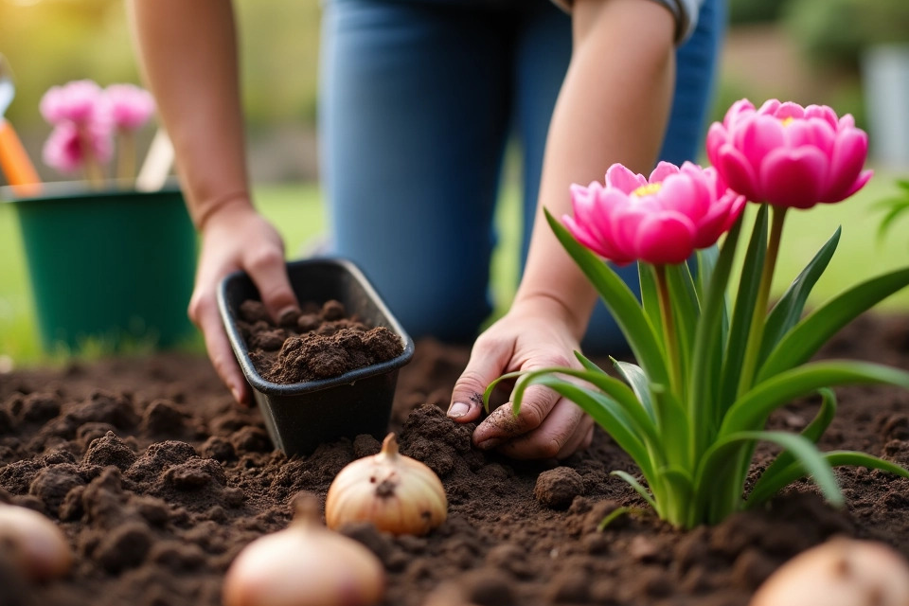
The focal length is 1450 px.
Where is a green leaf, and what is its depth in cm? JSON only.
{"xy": [711, 340], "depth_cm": 90.1}
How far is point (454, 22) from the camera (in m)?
1.70
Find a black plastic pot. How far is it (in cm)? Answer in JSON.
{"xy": [333, 393], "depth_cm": 107.3}
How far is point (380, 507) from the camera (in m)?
0.94
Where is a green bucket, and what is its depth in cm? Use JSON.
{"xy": [107, 265], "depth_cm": 164.2}
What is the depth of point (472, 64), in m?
1.72
